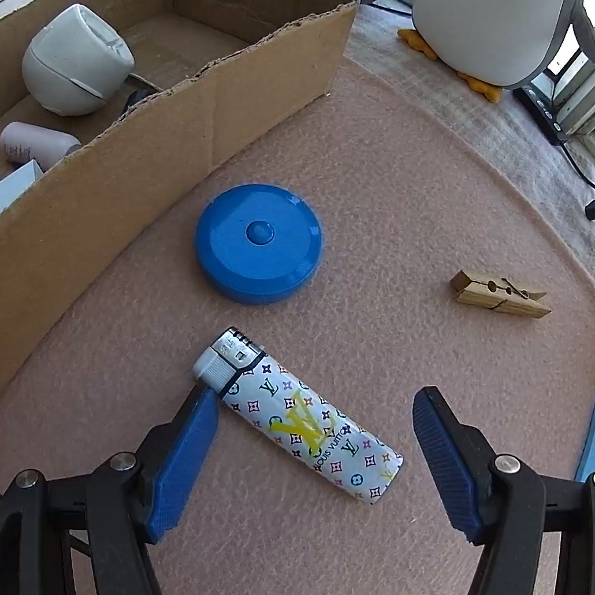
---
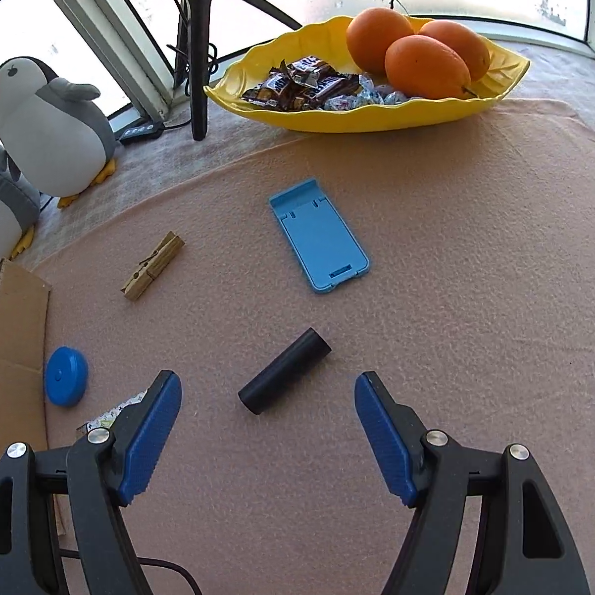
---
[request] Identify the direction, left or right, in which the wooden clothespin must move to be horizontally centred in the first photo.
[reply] left
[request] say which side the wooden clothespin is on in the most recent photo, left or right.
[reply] left
